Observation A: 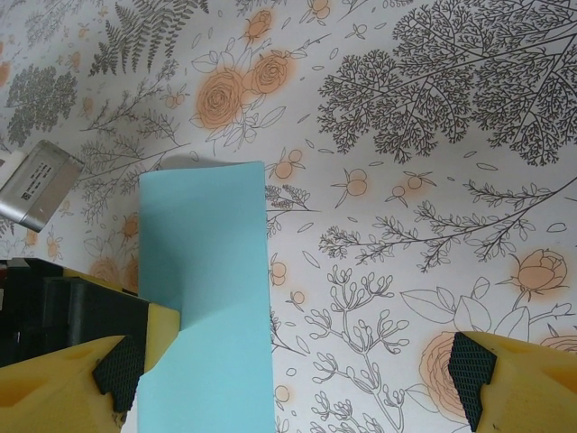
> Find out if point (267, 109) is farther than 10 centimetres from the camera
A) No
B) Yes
B) Yes
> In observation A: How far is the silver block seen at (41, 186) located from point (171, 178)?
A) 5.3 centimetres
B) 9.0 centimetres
B) 9.0 centimetres
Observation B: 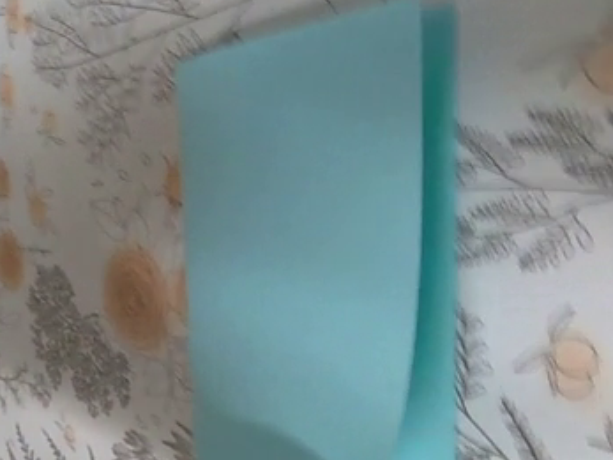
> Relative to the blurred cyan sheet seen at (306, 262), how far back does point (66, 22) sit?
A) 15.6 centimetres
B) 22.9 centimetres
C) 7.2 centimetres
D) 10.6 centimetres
C) 7.2 centimetres
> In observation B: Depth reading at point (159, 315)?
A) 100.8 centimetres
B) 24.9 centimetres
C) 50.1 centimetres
B) 24.9 centimetres
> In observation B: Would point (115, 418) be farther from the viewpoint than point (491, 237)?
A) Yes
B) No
A) Yes
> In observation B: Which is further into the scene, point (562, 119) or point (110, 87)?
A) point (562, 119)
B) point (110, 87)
B) point (110, 87)
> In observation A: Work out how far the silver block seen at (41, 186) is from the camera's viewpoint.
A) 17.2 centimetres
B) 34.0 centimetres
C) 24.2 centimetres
A) 17.2 centimetres
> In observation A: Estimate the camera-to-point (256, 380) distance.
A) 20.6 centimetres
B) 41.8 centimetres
A) 20.6 centimetres
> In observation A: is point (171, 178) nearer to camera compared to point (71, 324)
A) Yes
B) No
B) No
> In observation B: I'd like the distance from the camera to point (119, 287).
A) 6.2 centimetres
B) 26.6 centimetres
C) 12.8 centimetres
B) 26.6 centimetres
